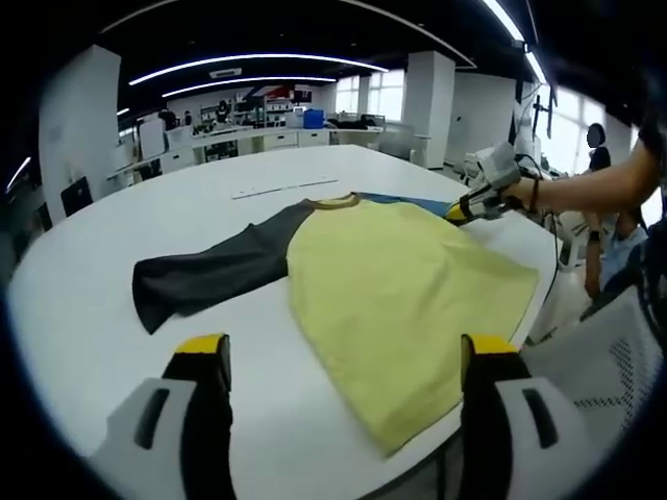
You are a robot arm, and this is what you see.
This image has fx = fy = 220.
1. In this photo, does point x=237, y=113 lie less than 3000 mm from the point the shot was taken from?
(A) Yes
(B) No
B
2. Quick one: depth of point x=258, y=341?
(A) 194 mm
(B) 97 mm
A
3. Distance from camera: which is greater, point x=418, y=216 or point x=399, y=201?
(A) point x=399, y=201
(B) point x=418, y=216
A
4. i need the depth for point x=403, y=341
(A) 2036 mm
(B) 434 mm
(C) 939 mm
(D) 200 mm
D
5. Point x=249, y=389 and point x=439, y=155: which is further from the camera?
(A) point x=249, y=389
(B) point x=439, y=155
B
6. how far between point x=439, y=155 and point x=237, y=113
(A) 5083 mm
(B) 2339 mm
A
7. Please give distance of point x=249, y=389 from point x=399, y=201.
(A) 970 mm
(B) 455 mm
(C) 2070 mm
B
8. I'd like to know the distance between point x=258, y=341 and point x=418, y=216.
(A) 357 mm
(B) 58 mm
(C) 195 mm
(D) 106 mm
A
